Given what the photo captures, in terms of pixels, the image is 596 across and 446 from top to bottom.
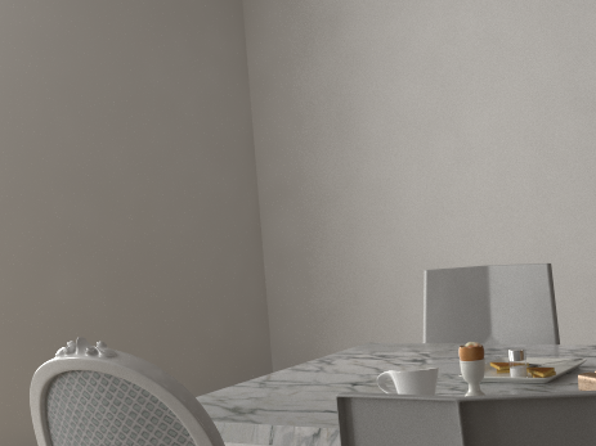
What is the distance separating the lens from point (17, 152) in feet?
15.6

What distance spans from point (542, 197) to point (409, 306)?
89 cm

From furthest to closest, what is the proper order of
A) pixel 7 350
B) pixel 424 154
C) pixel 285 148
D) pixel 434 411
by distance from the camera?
1. pixel 285 148
2. pixel 424 154
3. pixel 7 350
4. pixel 434 411

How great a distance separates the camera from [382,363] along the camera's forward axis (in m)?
2.67

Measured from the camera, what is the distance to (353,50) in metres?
5.59

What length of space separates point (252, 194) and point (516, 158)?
150 centimetres

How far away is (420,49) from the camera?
5.38 metres

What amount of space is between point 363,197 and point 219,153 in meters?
0.76

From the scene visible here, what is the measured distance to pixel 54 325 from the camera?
4.88m

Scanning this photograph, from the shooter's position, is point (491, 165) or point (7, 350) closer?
point (7, 350)

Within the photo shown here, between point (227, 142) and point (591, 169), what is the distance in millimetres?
1883

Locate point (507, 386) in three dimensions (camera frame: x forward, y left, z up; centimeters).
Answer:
(226, -42, -33)

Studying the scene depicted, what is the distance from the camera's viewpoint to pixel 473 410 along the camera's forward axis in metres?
1.42

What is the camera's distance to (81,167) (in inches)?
198

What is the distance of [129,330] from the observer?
5.22 metres

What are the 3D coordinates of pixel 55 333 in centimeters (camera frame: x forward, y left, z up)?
(488, 100, -46)

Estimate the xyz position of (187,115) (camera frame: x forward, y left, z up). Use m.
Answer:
(5.59, 0.53, 0.53)

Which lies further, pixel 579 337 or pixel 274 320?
pixel 274 320

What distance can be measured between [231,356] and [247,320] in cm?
22

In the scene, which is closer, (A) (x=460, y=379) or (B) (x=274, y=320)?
(A) (x=460, y=379)

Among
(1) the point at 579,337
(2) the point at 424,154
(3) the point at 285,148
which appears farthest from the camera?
(3) the point at 285,148

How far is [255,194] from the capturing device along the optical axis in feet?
19.7

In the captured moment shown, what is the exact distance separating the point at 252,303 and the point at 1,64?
74.1 inches
